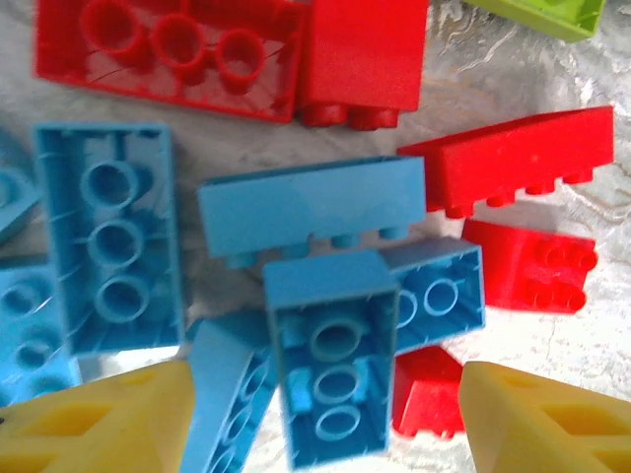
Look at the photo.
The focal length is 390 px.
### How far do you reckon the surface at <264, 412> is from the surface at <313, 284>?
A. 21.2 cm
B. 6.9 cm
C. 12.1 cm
B

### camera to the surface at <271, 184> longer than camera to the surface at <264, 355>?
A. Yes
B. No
B

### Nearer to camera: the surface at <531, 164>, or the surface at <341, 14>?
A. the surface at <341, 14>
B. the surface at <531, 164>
A

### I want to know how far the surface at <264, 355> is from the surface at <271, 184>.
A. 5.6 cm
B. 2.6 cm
A

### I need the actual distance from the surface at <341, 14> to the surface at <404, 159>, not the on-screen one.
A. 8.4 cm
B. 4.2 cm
B

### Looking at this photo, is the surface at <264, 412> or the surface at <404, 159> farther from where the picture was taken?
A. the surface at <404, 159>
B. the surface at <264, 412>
B

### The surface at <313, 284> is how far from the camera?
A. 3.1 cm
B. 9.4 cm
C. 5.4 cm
B

